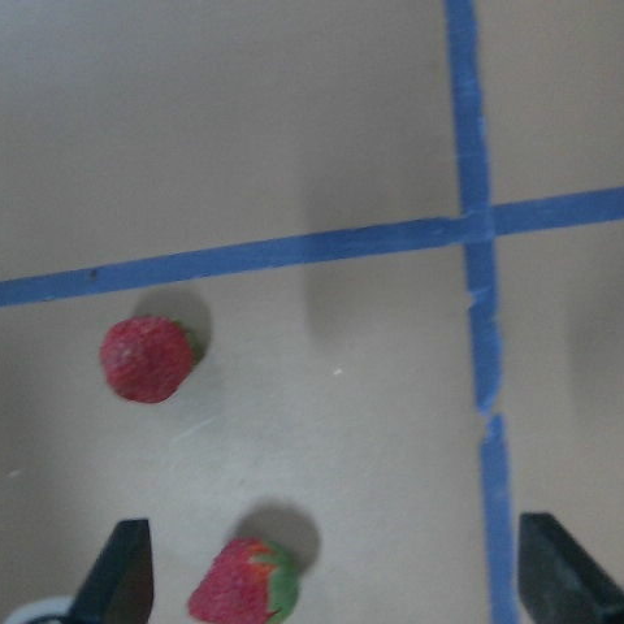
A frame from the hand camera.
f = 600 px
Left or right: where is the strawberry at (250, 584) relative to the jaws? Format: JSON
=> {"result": "left"}
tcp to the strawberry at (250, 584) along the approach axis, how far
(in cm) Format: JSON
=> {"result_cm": 4.0}
